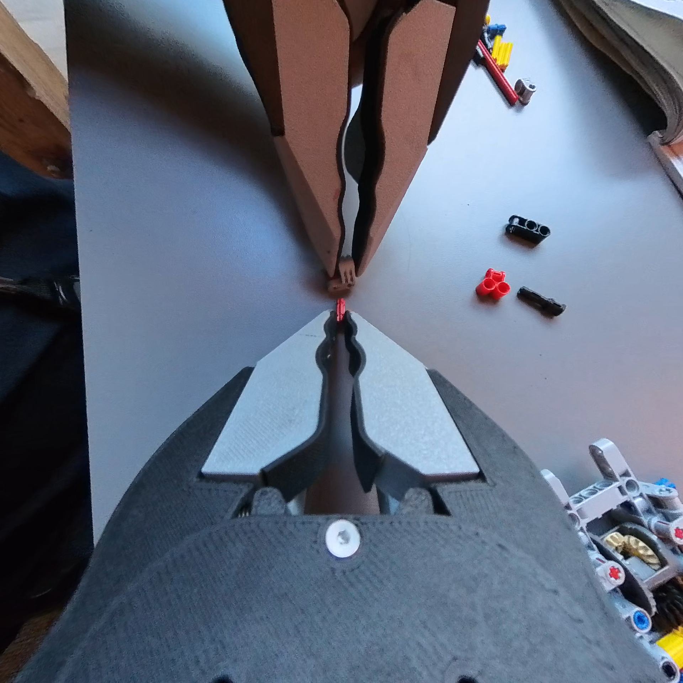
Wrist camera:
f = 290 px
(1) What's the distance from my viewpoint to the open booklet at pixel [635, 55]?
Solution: 19.2 centimetres
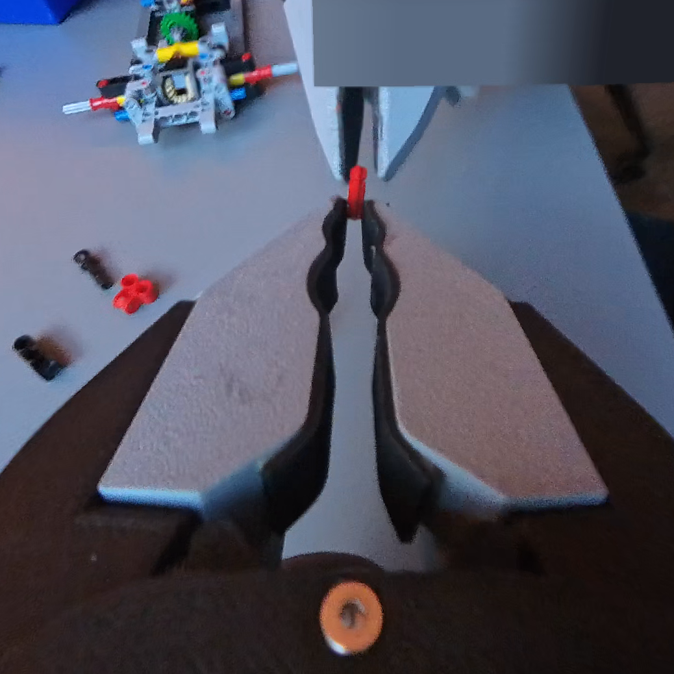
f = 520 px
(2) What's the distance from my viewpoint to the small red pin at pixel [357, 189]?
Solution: 14.0 centimetres
